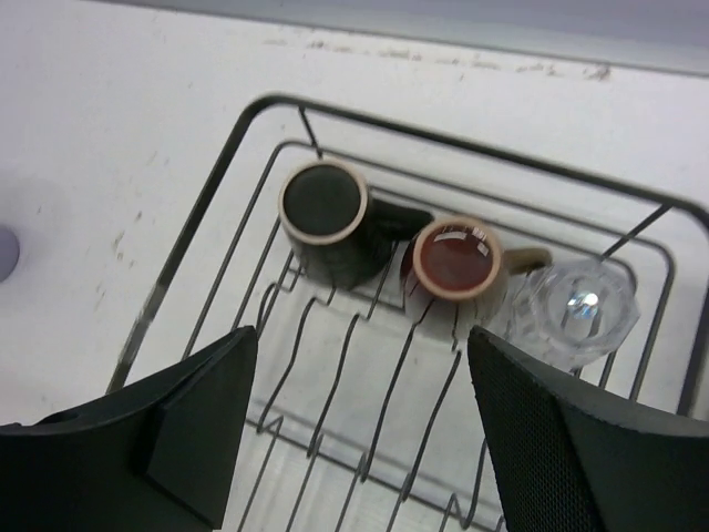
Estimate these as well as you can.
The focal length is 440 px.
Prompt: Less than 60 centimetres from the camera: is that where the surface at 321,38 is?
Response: Yes

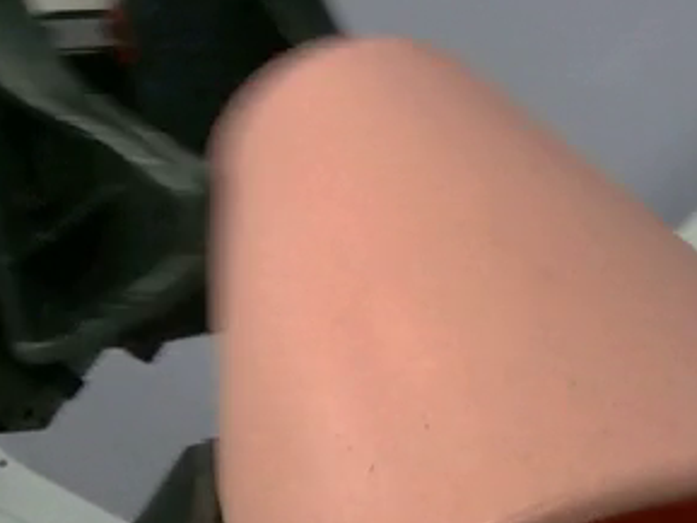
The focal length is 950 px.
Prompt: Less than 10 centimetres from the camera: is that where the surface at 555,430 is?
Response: Yes

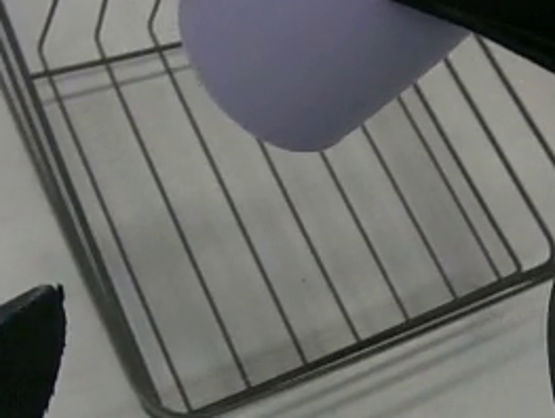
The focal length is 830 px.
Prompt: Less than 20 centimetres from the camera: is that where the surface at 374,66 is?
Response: No

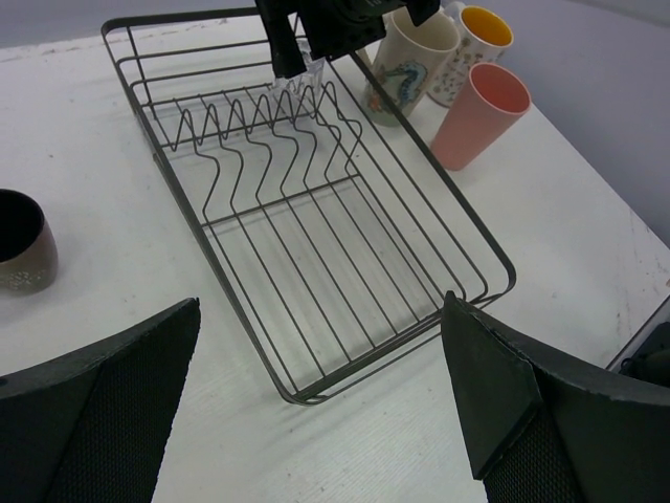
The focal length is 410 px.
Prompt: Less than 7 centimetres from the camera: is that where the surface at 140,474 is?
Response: No

